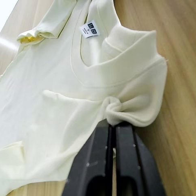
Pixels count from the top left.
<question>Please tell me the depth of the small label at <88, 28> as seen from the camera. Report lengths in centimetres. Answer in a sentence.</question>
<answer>Looking through the camera, the small label at <88, 28> is about 16.3 centimetres away.</answer>
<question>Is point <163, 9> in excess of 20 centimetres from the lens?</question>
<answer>nope</answer>
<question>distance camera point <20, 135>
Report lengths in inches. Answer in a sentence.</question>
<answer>The distance between the lens and point <20, 135> is 8.9 inches.</answer>
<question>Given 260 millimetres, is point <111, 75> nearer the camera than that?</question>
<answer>yep</answer>
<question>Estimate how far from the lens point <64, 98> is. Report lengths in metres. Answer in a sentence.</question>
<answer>In this image, the depth of point <64, 98> is roughly 0.157 metres.</answer>
